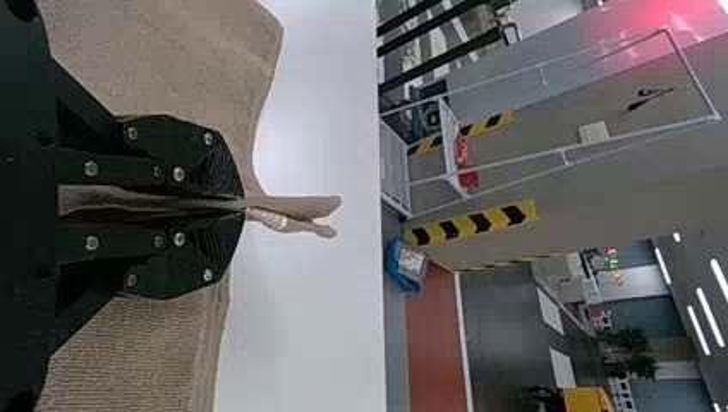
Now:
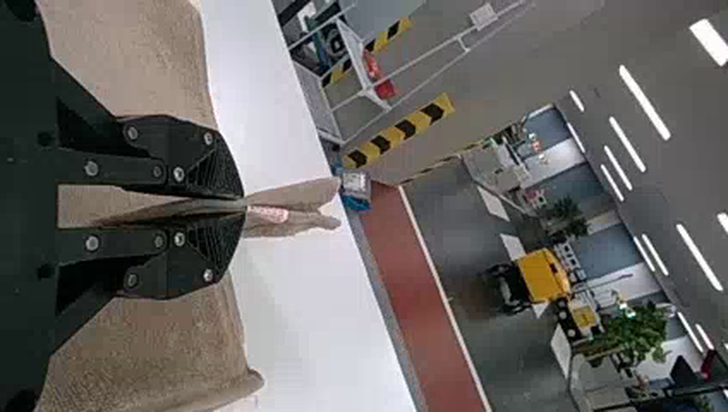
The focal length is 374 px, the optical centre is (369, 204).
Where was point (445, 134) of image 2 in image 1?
[520, 239]
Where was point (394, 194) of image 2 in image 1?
[447, 280]
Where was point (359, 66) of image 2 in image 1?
[449, 147]
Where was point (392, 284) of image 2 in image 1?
[418, 380]
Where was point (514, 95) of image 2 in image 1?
[608, 221]
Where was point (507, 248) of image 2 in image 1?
[554, 365]
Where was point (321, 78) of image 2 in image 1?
[408, 146]
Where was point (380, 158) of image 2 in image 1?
[443, 243]
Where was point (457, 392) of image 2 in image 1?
out of view
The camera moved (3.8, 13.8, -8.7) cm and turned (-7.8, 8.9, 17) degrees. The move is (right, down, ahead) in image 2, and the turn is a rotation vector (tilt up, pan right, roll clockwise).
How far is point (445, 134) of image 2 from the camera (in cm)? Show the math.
Same point in image 1: (520, 239)
Lens distortion: small
With the camera's turn undone = (520, 239) rotated by (7.8, -8.9, -17) degrees = (453, 153)
Disparity in y = 153 - 134 = 19 px
Pixels from centre = 153 - 204 = -51 px
Depth = (focal length × move down - pixels from centre × move ahead) / disparity = (374 × 13.8 - (-51) × (-8.7)) / 19 = (5161.2 - 443.7) / 19 = 4717.5 / 19 = 248.3 cm
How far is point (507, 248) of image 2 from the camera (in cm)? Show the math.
Same point in image 1: (554, 365)
Lens distortion: small
With the camera's turn undone = (554, 365) rotated by (7.8, -8.9, -17) degrees = (509, 254)
Disparity in y = 254 - 248 = 6 px, too small to triangulate
Depth ≈ 652.0 cm
